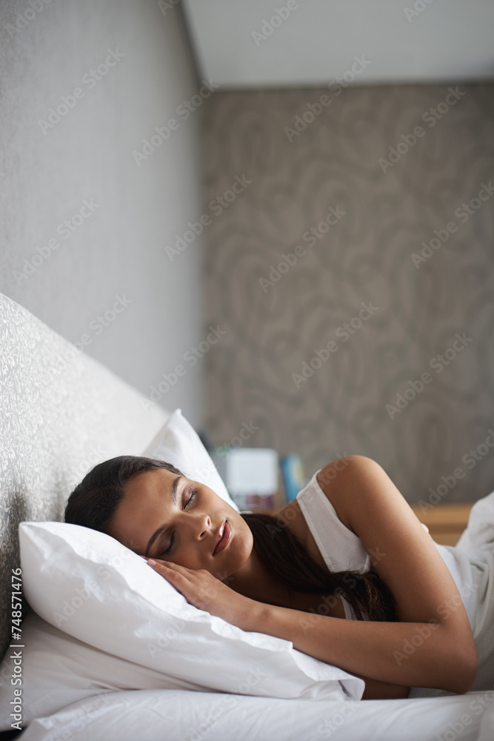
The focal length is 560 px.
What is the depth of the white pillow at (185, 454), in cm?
127.4
